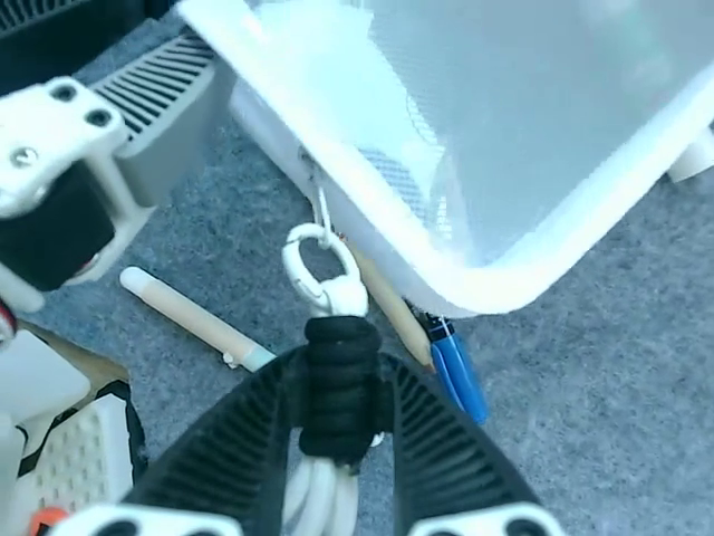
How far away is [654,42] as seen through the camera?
0.202 meters

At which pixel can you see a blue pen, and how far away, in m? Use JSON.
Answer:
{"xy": [457, 374], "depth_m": 0.216}

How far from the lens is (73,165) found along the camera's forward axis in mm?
106

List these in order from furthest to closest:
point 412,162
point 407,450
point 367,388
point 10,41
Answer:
point 412,162 → point 10,41 → point 367,388 → point 407,450

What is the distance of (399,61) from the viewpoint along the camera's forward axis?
0.706 feet

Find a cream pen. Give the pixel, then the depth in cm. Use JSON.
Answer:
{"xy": [191, 318], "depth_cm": 23.1}

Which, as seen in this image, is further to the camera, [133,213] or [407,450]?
[133,213]

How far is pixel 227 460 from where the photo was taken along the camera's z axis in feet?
0.291

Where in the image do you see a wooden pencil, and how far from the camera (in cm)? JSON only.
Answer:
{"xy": [391, 307], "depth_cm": 22.1}

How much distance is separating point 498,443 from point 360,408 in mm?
135

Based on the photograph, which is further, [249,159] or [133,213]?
[249,159]

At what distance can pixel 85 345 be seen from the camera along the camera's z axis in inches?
9.69

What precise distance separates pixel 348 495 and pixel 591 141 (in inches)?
6.62

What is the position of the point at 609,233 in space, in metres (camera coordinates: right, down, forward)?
(0.103, -0.015, 0.217)

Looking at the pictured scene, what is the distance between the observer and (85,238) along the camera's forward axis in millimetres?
119

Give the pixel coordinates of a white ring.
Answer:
(321, 271)

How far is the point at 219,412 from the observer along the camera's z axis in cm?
9.9

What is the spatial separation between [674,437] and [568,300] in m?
0.074

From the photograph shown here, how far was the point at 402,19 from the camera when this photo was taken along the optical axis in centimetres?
21.4

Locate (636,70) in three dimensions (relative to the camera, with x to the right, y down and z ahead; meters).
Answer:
(0.107, -0.080, 0.204)
